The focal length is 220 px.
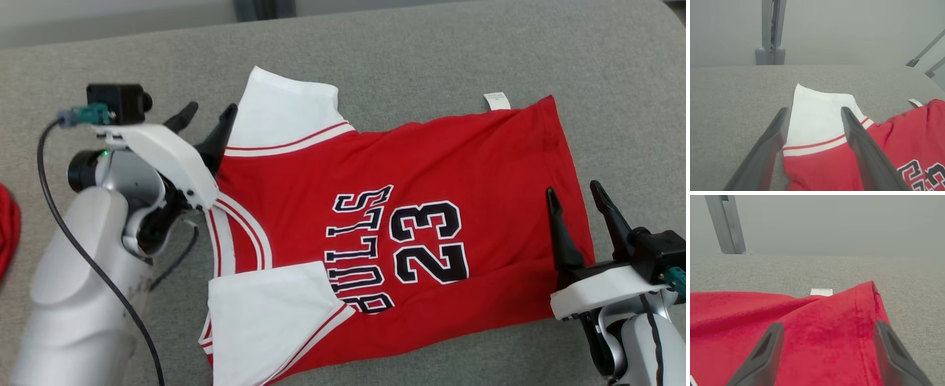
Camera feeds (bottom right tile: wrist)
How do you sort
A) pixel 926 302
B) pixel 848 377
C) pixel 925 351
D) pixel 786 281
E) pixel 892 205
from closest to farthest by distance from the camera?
pixel 848 377 < pixel 925 351 < pixel 926 302 < pixel 786 281 < pixel 892 205

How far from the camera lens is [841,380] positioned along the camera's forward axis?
0.16 meters

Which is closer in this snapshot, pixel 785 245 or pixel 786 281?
pixel 786 281

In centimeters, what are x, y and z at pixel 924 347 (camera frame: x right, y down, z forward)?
(9.7, 5.2, 19.5)

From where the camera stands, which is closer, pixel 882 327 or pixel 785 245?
pixel 882 327

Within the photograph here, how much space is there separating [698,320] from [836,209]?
1.645 feet

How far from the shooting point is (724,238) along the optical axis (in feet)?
2.18

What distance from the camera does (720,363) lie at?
171mm

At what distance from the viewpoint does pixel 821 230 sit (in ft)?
2.10

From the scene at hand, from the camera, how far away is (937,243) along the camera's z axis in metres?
0.63

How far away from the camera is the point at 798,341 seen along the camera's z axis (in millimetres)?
191

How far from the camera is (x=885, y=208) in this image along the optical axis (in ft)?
1.95

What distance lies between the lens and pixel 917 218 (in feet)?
1.97

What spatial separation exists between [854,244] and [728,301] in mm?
495

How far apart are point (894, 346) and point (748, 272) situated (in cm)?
27.0

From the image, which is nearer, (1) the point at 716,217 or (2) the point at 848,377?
(2) the point at 848,377

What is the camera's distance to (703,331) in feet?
0.63

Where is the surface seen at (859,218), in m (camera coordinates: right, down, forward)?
(0.112, -0.194, 0.614)

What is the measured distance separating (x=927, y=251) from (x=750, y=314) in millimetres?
596

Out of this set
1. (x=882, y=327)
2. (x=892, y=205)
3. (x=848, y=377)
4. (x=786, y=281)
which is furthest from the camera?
(x=892, y=205)

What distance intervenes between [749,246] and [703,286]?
425mm

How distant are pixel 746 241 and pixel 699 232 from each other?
5.02 inches

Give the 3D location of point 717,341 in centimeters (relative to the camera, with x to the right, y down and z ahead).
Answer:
(-8.5, 4.3, 19.0)
